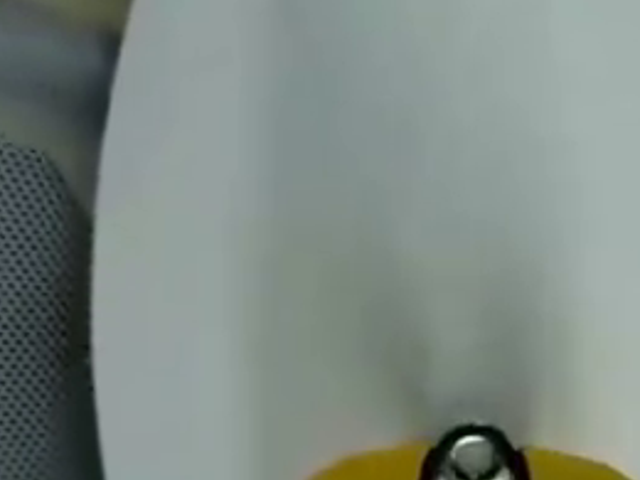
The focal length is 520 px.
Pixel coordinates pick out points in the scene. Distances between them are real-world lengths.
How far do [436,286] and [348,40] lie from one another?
0.254 feet

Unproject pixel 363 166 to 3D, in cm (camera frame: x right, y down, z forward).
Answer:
(1.1, -2.0, 14.0)

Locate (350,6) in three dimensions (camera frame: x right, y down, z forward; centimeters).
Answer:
(0.7, -7.2, 15.1)

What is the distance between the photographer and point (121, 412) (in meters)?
0.151

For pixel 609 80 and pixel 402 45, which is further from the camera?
pixel 402 45

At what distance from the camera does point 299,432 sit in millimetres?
133

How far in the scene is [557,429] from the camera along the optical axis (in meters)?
0.113

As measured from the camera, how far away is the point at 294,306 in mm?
139

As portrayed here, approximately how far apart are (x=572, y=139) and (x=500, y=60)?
0.100 ft

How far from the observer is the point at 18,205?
0.165 metres

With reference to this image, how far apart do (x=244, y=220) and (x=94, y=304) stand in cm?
6.1

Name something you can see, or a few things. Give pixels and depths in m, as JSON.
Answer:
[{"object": "table", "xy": [510, 67], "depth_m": 0.132}, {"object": "washer", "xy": [473, 459], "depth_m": 0.116}]

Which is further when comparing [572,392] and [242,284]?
[242,284]

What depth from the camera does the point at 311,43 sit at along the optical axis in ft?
0.500

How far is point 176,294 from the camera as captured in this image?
15.1 centimetres

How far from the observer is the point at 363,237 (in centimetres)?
13.6

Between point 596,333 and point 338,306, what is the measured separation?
0.066 m

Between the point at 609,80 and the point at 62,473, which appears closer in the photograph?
the point at 609,80
